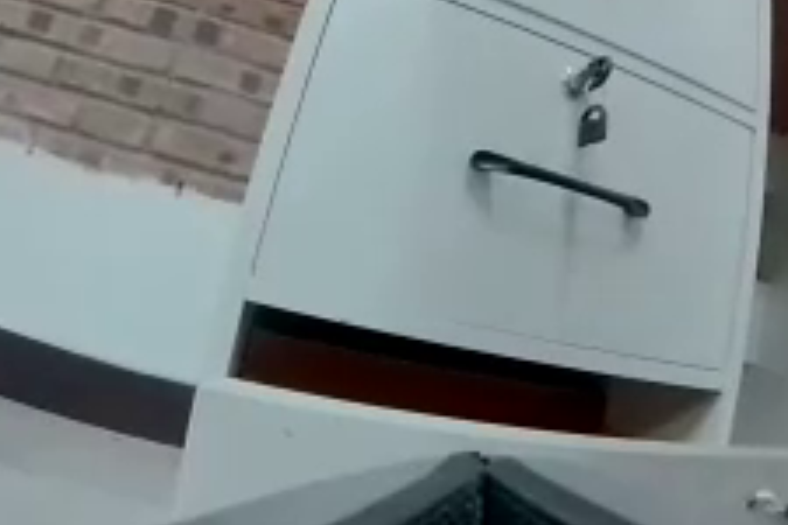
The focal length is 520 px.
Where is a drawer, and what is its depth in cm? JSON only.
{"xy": [386, 232], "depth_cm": 26.2}
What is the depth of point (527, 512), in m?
0.090
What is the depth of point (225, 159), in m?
0.759
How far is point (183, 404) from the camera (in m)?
0.641
